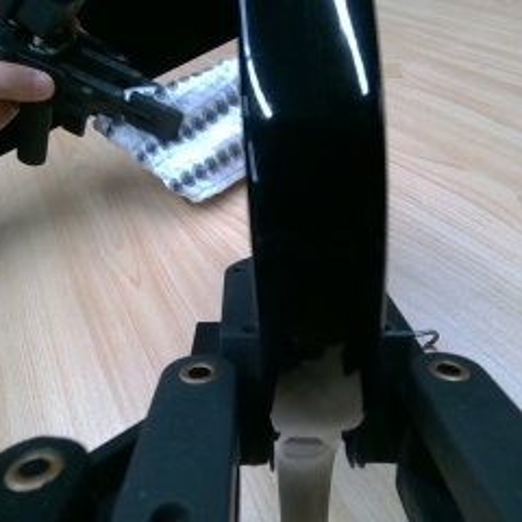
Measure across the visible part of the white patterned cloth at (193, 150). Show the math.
Real span ≈ 8.6 cm
Endpoints: (163, 88), (215, 193)
Span in pixels = √((215 - 163)² + (193 - 88)²) = 117 px
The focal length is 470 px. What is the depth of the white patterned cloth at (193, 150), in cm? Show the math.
Depth = focal length · real span / span in pixels = 470 · 8.6 / 117 = 34.5 cm
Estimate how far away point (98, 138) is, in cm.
49.8
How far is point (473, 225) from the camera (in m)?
0.288
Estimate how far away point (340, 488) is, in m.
0.206
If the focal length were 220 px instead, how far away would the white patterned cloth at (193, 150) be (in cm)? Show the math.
Depth = focal length · real span / span in pixels = 220 · 8.6 / 117 = 16.2 cm
